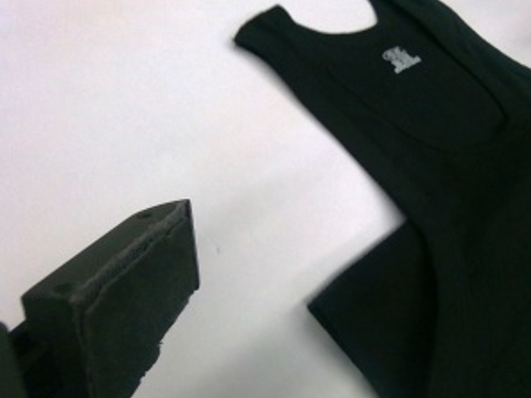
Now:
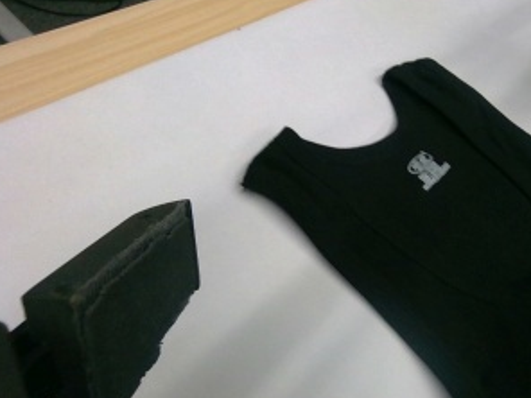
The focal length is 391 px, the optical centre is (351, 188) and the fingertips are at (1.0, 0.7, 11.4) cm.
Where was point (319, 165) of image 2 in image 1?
[303, 38]
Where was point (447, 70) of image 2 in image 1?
out of view
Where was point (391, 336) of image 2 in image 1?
[352, 162]
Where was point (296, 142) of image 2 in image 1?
[286, 18]
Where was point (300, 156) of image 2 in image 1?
[288, 28]
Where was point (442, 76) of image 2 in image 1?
out of view
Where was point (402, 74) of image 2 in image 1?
out of view
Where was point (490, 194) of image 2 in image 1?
[454, 83]
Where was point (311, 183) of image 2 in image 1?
[295, 47]
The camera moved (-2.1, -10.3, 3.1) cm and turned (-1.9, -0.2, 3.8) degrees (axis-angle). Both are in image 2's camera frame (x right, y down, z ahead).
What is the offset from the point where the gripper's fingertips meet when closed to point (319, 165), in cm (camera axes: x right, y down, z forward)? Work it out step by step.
Same point in image 1: (303, 38)
Lens distortion: small
With the camera's turn undone = (303, 38) rotated by (1.9, 0.2, -3.8) degrees = (293, 27)
Parallax in y = 27 − 165 = -138 px
Pixels from centre = 27 − 188 = -161 px
Depth = (focal length × move down − pixels from centre × move ahead) ÷ parallax = (391 × (-10.3) − (-161) × 3.1) ÷ (-138) = (-4027.3 − (-499.1)) ÷ (-138) = -3528.2 ÷ (-138) = 25.6 cm
Right of the camera = (x − centre x) × depth ÷ focal length = (319 − 351) × 25.6 ÷ 391 = -2.1 cm
Down from the camera = (y − centre y) × depth ÷ focal length = (165 − 188) × 25.6 ÷ 391 = -1.5 cm
From the fingertips = (right, down, depth) − fingertips = (-2.1, -1.5, 25.6) − (1.0, 0.7, 11.4) = (-3.1, -2.2, 14.2) cm
Between the fingers? no
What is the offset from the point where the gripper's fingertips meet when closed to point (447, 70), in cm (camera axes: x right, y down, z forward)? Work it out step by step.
Same point in image 1: out of view, so can't triangulate
Depth by eye ≈ 33.6 cm
Right of the camera = (x − centre x) × depth ÷ focal length = (447 − 351) × 33.6 ÷ 391 = 8.2 cm
Down from the camera = (y − centre y) × depth ÷ focal length = (70 − 188) × 33.6 ÷ 391 = -10.1 cm
From the fingertips = (right, down, depth) − fingertips = (8.2, -10.1, 33.6) − (1.0, 0.7, 11.4) = (7.2, -10.8, 22.2) cm
Between the fingers? no
